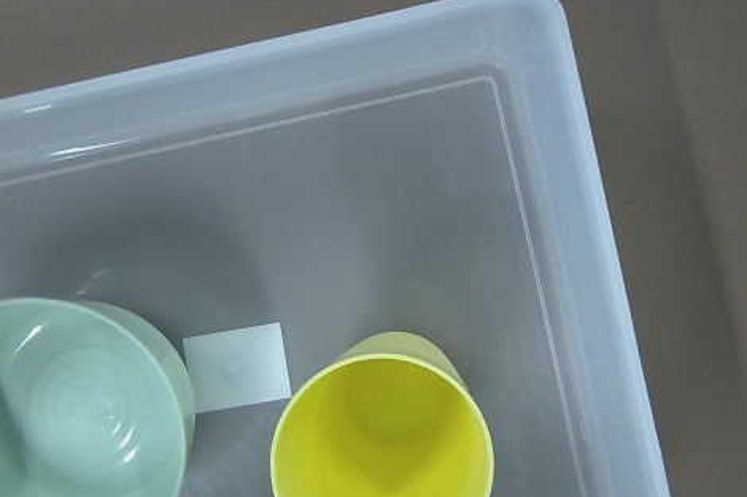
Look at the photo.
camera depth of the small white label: 339 mm.
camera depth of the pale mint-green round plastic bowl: 333 mm.
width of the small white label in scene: 43 mm.
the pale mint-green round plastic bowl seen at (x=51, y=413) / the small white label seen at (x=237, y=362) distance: 85 mm.
